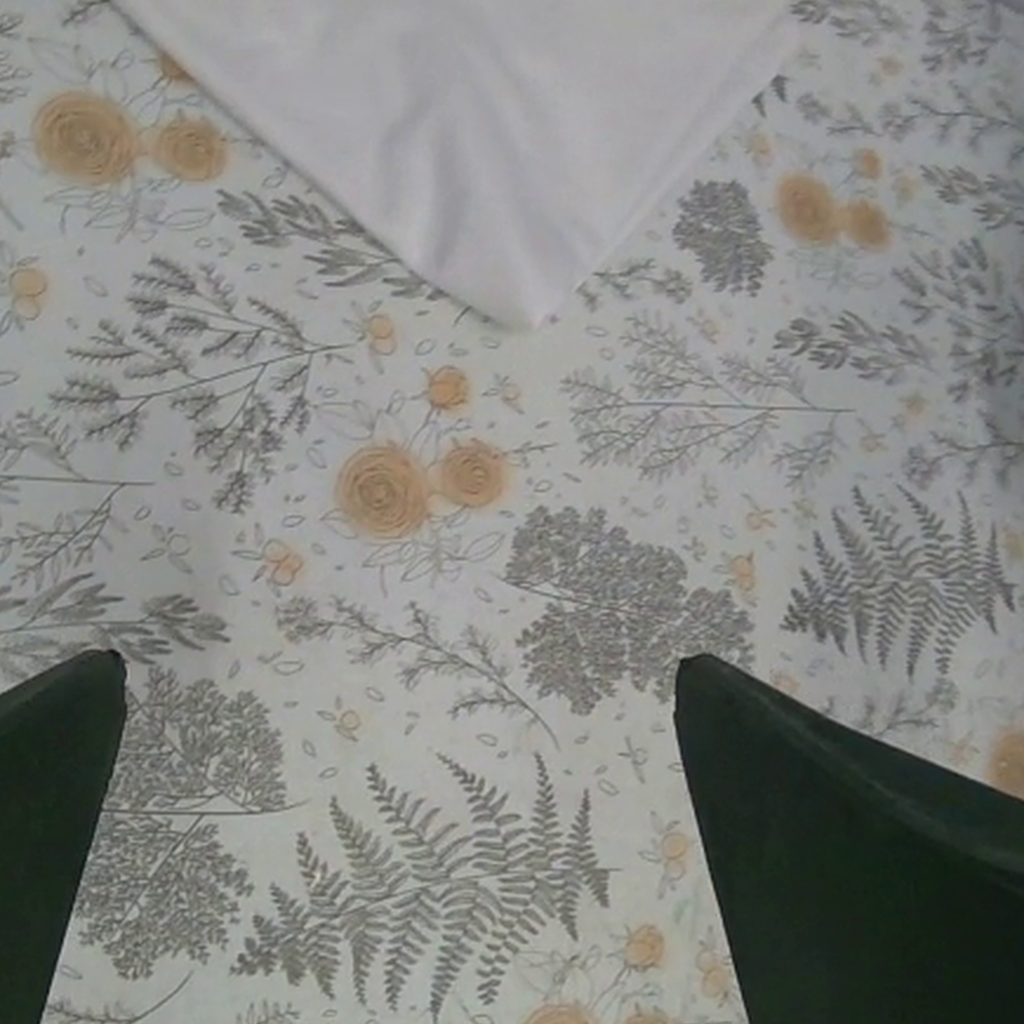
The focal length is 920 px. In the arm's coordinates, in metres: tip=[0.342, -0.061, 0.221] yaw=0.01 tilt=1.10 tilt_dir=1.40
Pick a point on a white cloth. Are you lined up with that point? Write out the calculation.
White cloth: pixel (497, 123)
Where the gripper would land if lowered straight down: (215, 703)
Gap right in the image ≈ 0.109 m
Gap up in the image ≈ 0.254 m
Image right, in the arm's axes = (cos(yaw), sin(yaw)) = (cos(0.01), sin(0.01)) = (1.000, 0.010)
Image up, in the arm's axes = (-sin(yaw), cos(yaw)) = (-0.010, 1.000)
Move = gap right × image right + gap up × image up = 0.109 × (1.000, 0.010) + 0.254 × (-0.010, 1.000) = (0.106, 0.255) m
Goal = tip + move = (0.342, -0.061) + (0.106, 0.255) = (0.448, 0.194) m
Length of the move = √(0.106² + 0.255²) = 0.276 m
Lined up (within 0.02 m)? 0.276 ≥ 0.02, so no
